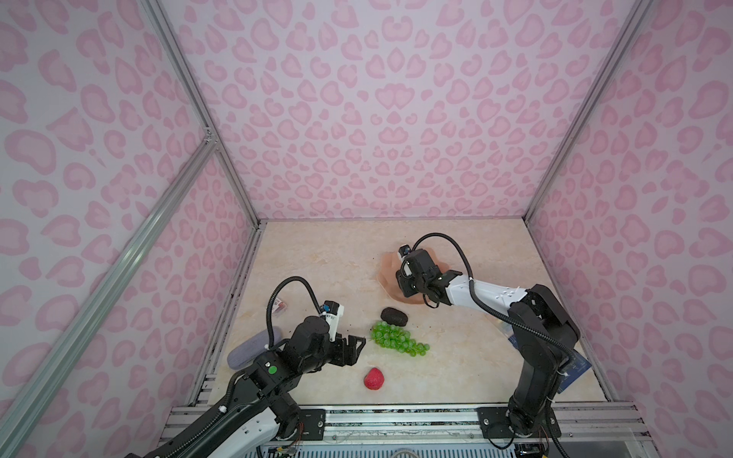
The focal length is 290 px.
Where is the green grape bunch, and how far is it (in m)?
(391, 336), 0.856 m
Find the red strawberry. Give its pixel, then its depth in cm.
(374, 379), 77.7 cm
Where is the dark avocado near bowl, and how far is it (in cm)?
(390, 315), 90.6 cm
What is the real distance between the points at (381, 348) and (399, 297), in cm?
18.1
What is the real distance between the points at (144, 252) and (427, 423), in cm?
81.5
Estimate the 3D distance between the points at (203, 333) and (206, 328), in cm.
1.7
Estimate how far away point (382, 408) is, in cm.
78.3
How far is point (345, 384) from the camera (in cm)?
81.9
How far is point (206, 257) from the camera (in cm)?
94.7
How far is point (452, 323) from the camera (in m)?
0.935
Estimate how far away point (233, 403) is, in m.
0.493
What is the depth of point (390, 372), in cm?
83.8
